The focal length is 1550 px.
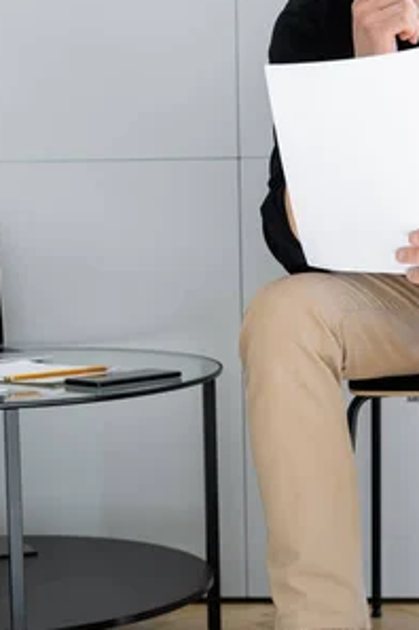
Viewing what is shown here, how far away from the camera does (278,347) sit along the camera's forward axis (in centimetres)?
200

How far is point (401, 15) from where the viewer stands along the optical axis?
199cm

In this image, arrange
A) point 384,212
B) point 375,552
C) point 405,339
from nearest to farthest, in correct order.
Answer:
point 384,212
point 405,339
point 375,552

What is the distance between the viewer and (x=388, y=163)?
5.62 feet

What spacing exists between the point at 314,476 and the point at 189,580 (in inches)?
20.3

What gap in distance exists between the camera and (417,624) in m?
2.69

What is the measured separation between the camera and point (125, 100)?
9.37 feet

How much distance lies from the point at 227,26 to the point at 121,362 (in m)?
0.71

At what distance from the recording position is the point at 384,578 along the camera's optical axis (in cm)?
288

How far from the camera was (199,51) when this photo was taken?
2838mm

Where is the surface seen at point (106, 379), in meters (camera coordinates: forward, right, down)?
(2.29, -0.15, 0.09)

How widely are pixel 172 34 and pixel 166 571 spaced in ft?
3.25

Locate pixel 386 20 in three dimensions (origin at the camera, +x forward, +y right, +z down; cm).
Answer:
(199, 23, -38)

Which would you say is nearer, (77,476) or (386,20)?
(386,20)

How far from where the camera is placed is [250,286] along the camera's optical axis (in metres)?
2.87

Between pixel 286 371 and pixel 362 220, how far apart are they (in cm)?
29

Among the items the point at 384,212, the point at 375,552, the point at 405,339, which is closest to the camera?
the point at 384,212

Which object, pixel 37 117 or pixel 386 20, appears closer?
pixel 386 20

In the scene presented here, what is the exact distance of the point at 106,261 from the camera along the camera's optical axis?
2.89 metres

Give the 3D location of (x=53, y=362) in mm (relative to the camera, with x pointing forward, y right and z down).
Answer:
(2504, -249, 76)

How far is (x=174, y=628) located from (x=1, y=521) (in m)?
0.43

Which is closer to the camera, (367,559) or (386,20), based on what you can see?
(386,20)

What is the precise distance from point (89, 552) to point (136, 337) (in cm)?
45
